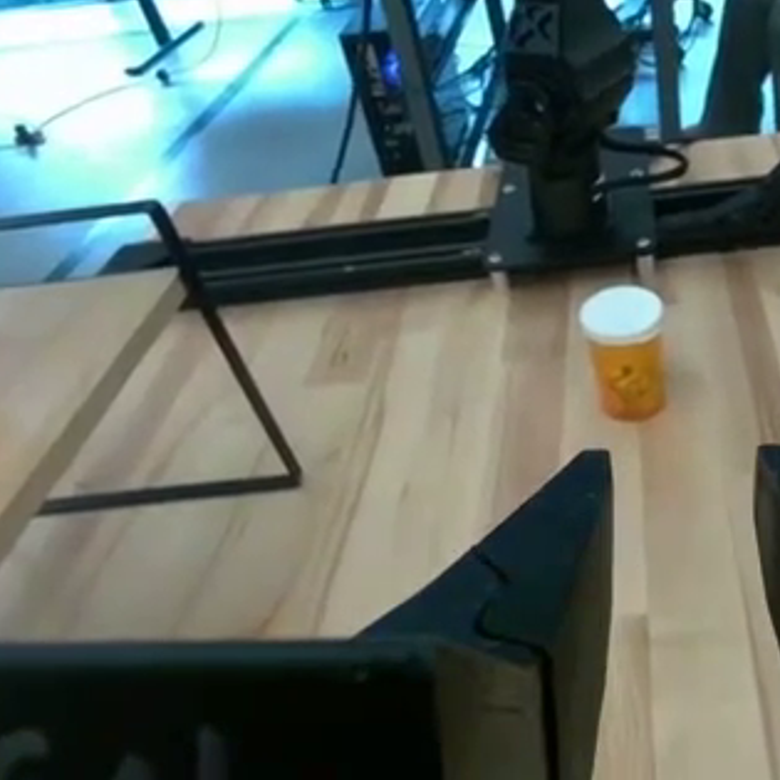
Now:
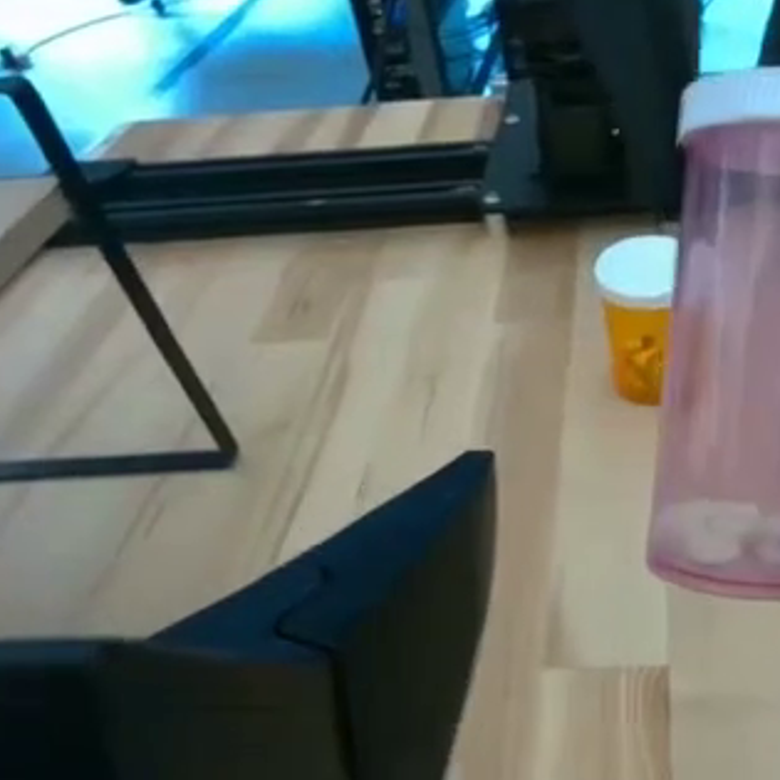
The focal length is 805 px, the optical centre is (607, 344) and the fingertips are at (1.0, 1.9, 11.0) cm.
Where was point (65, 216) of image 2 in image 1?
[181, 300]
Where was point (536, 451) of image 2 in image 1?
[542, 462]
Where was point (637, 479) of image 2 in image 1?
[622, 479]
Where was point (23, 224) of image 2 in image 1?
[156, 309]
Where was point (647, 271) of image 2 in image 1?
[623, 315]
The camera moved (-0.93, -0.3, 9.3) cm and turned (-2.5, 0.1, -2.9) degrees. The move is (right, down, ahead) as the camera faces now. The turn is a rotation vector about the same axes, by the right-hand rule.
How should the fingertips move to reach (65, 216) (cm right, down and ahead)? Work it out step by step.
In image 1: (181, 300)
Lens distortion: small
With the camera's turn undone = (181, 300) rotated by (2.5, -0.1, 2.9) degrees = (181, 243)
Disparity in x = 181 - 65 = 116 px
Pixels from centre = 181 - 607 = -426 px
Depth = (focal length · move right - pixels from centre · move ahead) / disparity = (805 · (-0.93) - (-426) · 9.3) / 116 = (-748.65 - (-3961.8)) / 116 = 3213.15 / 116 = 27.7 cm
Right of the camera ≈ -18.9 cm
Down from the camera ≈ -4.4 cm
From the fingertips = (right, down, depth) - fingertips = (-18.9, -4.4, 27.7) - (1.0, 1.9, 11.0) = (-19.9, -6.3, 16.7) cm
Between the fingers? no
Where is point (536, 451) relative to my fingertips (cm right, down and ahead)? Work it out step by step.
In image 1: (542, 462)
Lens distortion: small
With the camera's turn undone = (542, 462) rotated by (2.5, -0.1, 2.9) degrees = (536, 423)
Disparity in y = 423 - 451 = -28 px
Pixels from centre = 423 - 344 = 79 px
Depth = (focal length · move down - pixels from centre · move ahead) / disparity = (805 · (-0.3) - 79 · 9.3) / (-28) = (-241.5 - 734.7) / (-28) = -976.2 / (-28) = 34.9 cm
Right of the camera = (x - centre x) · depth / focal length = (536 - 607) · 34.9 / 805 = -3.1 cm
Down from the camera = (y - centre y) · depth / focal length = (451 - 344) · 34.9 / 805 = 4.6 cm
From the fingertips = (right, down, depth) - fingertips = (-3.1, 4.6, 34.9) - (1.0, 1.9, 11.0) = (-4.1, 2.7, 23.9) cm
Between the fingers? no
